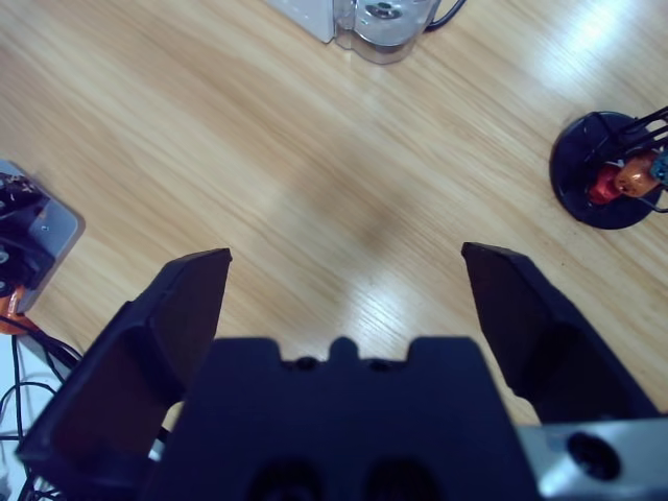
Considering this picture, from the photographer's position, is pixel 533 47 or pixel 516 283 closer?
pixel 516 283

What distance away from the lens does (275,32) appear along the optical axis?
0.961 ft

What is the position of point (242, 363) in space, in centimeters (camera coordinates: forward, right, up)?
(5.4, -1.7, -1.7)

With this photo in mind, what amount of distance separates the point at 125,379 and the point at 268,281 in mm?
227

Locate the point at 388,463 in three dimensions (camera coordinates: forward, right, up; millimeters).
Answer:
(42, 6, -27)

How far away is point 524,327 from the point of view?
83 millimetres

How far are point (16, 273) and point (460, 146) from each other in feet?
1.389

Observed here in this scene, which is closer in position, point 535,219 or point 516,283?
point 516,283

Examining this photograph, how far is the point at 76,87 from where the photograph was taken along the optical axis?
0.293 metres

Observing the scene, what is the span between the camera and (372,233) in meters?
0.293

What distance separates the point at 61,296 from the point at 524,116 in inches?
18.70

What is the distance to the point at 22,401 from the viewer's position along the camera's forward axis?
0.293m

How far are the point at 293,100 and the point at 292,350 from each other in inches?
9.30

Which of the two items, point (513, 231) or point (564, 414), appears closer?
point (564, 414)

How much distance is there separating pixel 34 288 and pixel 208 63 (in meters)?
0.268

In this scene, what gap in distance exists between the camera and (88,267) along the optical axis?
29.3 centimetres

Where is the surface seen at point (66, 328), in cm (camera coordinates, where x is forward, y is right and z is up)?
(29.3, -26.5, -6.1)

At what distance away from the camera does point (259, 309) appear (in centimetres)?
29.3

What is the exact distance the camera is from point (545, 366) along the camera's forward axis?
0.078 m

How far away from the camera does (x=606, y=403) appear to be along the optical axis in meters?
0.061

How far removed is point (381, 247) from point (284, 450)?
0.258 metres
